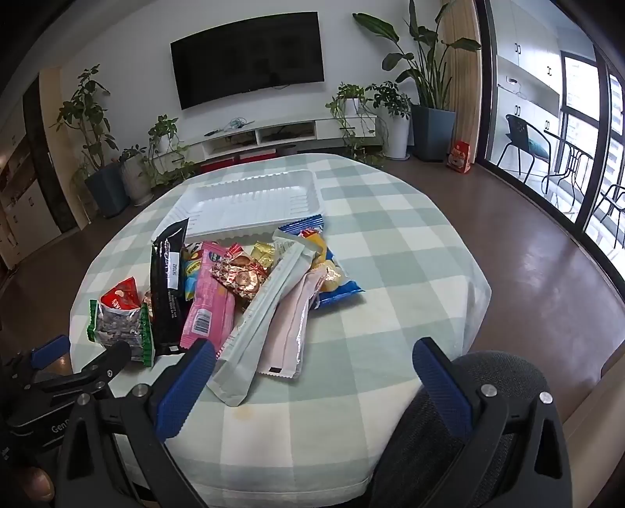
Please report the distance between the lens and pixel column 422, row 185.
Approximately 1559mm.
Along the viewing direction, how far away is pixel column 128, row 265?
I'd estimate 322mm.
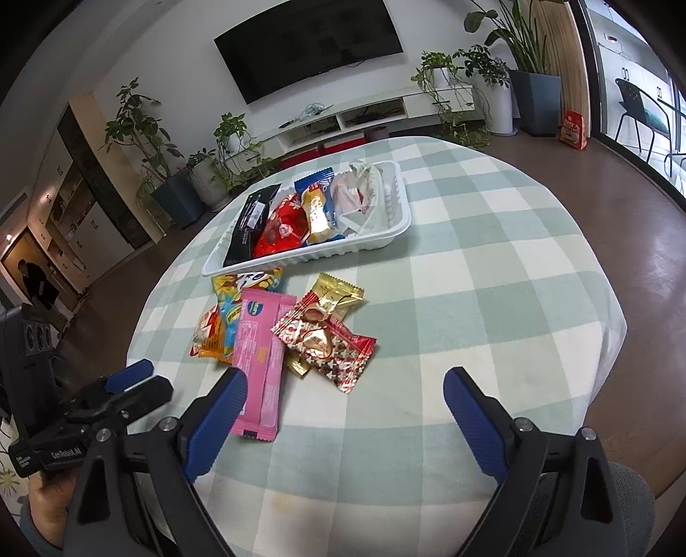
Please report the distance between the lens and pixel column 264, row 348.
Approximately 185mm.
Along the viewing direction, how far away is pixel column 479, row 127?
I'd estimate 1541mm.
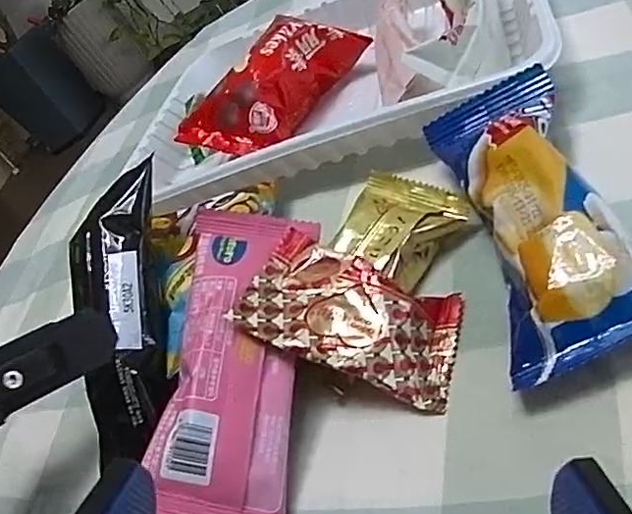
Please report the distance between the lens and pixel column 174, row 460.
Approximately 172mm.
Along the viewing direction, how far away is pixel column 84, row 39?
I'd estimate 2069mm.
